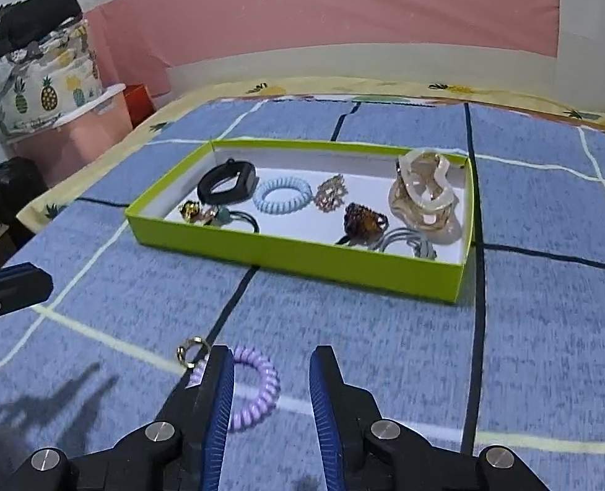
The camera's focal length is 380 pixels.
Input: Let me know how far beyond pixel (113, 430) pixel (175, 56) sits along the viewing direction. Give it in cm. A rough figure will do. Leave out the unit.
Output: 143
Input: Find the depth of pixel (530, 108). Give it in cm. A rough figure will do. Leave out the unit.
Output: 111
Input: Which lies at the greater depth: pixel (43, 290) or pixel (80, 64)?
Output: pixel (80, 64)
